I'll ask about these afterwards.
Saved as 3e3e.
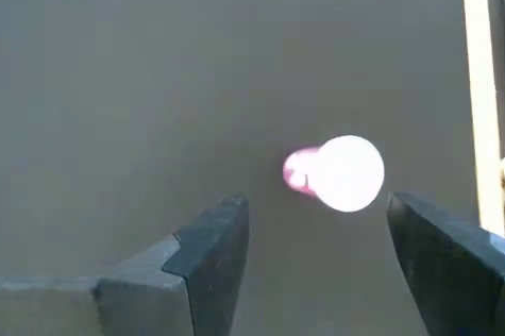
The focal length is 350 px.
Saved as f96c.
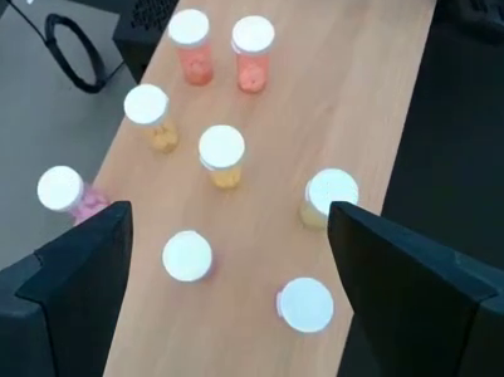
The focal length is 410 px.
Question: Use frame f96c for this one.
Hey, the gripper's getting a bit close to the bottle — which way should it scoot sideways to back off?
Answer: right

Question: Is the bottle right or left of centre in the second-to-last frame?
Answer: right

